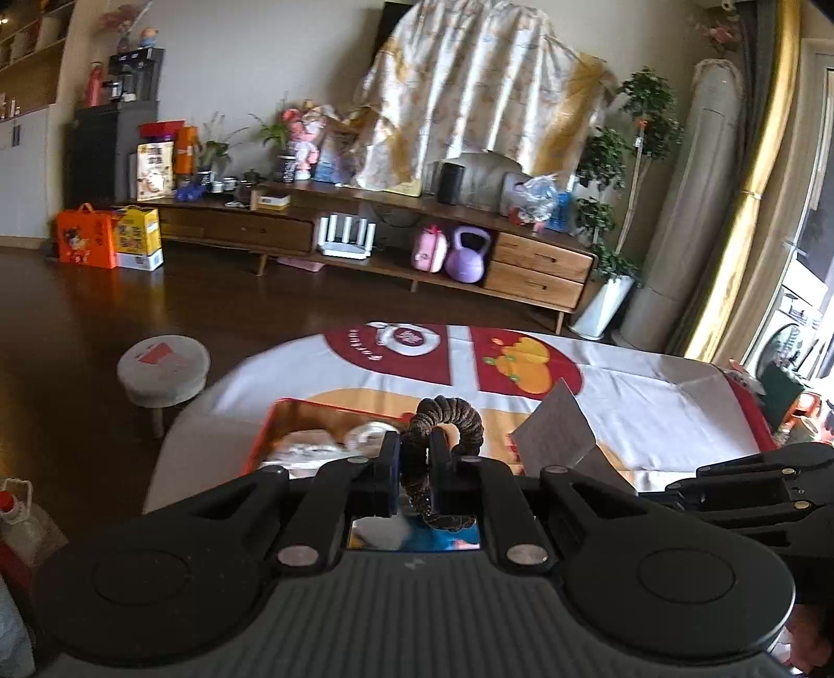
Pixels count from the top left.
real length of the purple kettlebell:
10.6 inches
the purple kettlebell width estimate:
6.4 inches
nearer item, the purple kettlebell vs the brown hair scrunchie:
the brown hair scrunchie
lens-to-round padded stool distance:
34.3 inches
